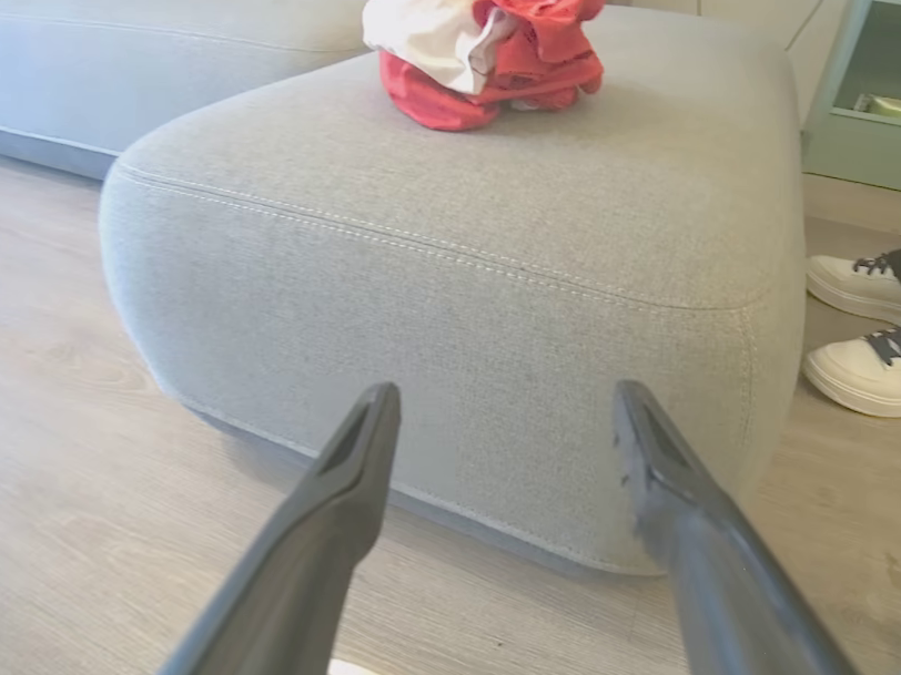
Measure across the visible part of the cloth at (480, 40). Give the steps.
Actual size ≈ 16.2 cm
Endpoints: (365, 40), (587, 40)
Size in pixels = 587 - 365 = 222 px
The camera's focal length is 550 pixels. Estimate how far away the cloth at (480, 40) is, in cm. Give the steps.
Distance from the camera = focal length × actual size / size in pixels = 550 × 16.2 / 222 = 40.1 cm
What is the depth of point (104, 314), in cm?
79.1
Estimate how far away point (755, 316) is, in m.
0.319
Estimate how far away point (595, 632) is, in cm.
48.6
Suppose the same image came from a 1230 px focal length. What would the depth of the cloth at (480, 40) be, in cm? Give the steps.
Distance from the camera = focal length × actual size / size in pixels = 1230 × 16.2 / 222 = 89.8 cm
